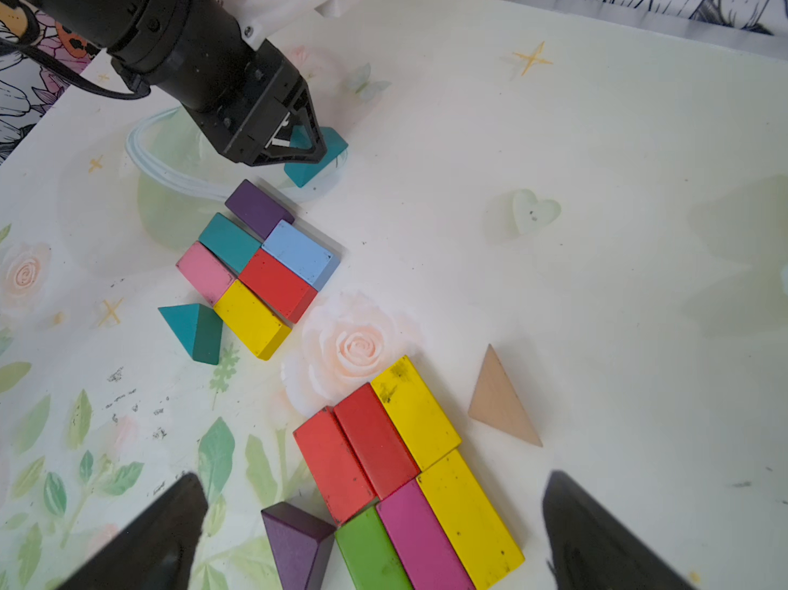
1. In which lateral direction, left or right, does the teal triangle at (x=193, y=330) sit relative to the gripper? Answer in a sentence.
Relative to my fingers, the teal triangle at (x=193, y=330) is on my left.
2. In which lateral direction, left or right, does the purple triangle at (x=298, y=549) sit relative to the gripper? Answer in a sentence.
Relative to my fingers, the purple triangle at (x=298, y=549) is on my left.
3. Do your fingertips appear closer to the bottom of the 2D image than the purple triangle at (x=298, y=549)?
No.
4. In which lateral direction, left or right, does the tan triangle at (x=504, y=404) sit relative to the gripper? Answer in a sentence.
Relative to my fingers, the tan triangle at (x=504, y=404) is on my right.
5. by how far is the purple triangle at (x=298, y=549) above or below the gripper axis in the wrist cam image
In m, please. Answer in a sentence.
In the gripper's frame, the purple triangle at (x=298, y=549) sits relative to its pointing line, up or down, at 0.130 meters down.
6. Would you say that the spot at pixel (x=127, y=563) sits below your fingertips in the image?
Yes.
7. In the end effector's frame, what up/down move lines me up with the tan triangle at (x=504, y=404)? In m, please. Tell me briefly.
It's 0.061 meters down in the gripper's frame.
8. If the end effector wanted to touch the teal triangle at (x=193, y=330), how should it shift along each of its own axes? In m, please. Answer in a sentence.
Move the gripper 0.135 meters left, 0.064 meters down and 0.163 meters forward.
